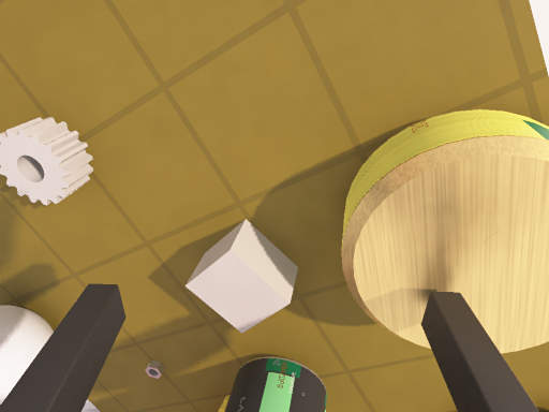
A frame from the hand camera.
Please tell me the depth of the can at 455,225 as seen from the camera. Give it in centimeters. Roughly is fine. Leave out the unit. 11
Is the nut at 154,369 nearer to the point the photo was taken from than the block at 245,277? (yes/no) no
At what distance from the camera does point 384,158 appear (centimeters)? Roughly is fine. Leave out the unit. 12
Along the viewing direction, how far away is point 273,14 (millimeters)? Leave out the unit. 127
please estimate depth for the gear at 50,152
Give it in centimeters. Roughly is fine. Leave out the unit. 15
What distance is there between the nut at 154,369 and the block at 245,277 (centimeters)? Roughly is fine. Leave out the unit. 12
